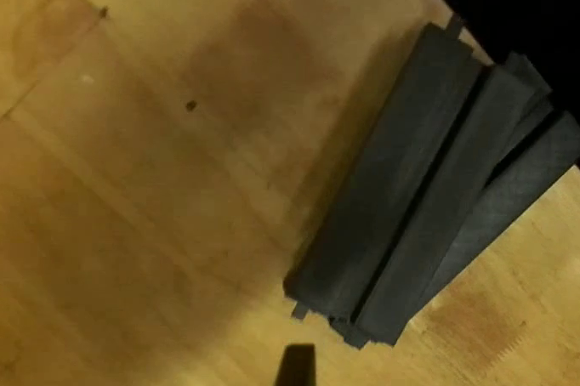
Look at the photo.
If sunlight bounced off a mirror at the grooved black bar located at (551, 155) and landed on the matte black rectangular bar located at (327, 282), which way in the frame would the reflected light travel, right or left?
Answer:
Left
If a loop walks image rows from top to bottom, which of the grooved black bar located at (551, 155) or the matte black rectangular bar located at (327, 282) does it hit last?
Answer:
The matte black rectangular bar
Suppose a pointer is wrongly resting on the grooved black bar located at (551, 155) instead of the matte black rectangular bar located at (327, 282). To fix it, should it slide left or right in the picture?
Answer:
Left
